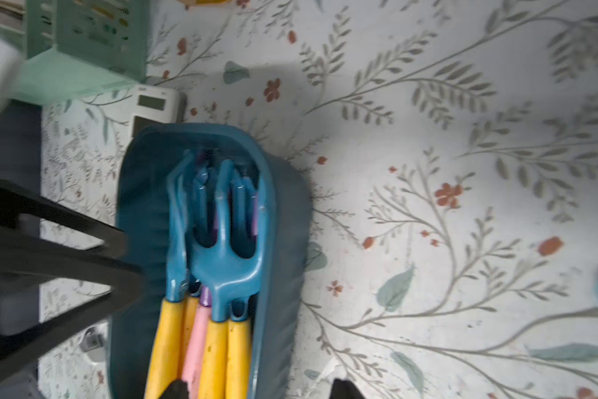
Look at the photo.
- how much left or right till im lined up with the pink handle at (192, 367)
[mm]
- Measured sideways from the fingers, the position of the pink handle at (192, 367) is 59 mm to the left.
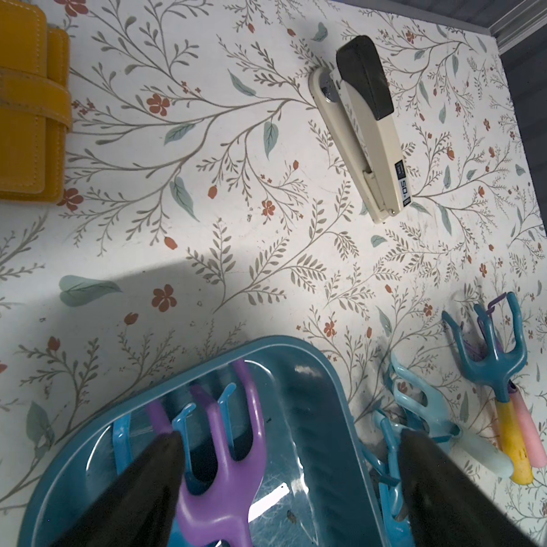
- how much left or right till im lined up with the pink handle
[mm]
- Measured sideways from the fingers, the position of the pink handle is 298 mm to the right.
